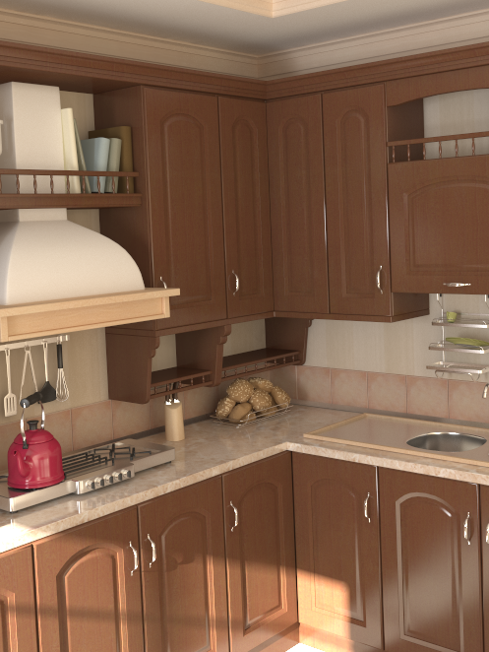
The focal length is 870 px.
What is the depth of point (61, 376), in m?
3.276
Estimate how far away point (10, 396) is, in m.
3.131
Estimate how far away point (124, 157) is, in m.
3.338
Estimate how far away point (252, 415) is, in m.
3.881
